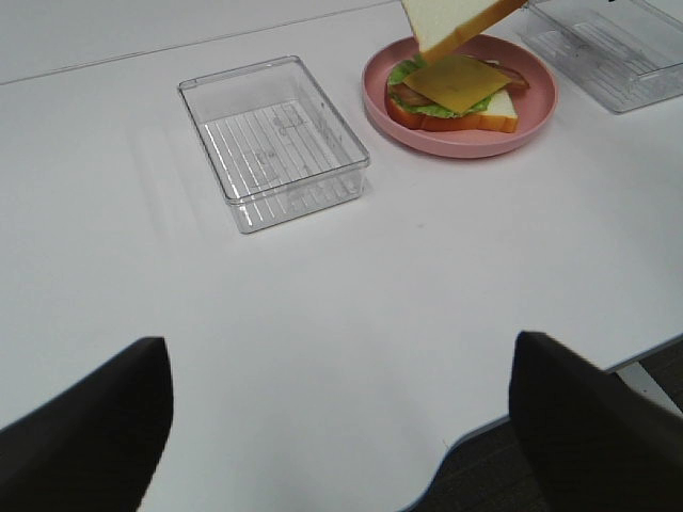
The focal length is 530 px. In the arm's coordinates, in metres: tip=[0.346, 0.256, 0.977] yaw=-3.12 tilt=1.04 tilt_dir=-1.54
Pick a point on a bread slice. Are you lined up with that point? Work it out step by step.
Bread slice: at (444, 24)
Where the gripper would land, going straight down: below the image
Offset right in the image ≈ 0.099 m
Offset up in the image ≈ 0.404 m
Image right, in the arm's axes = (cos(yaw), sin(yaw)) = (cos(-3.12), sin(-3.12)) = (-1.000, -0.022)
Image up, in the arm's axes = (-sin(yaw), cos(yaw)) = (0.022, -1.000)
Move = offset right · image right + offset up · image up = 0.099 · (-1.000, -0.022) + 0.404 · (0.022, -1.000) = (-0.090, -0.406) m
Goal = tip + move = (0.346, 0.256) + (-0.090, -0.406) = (0.256, -0.150) m
Distance to move = √((-0.090)² + (-0.406)²) = 0.416 m
Lined up (within 0.02 m)? 0.416 ≥ 0.02, so no
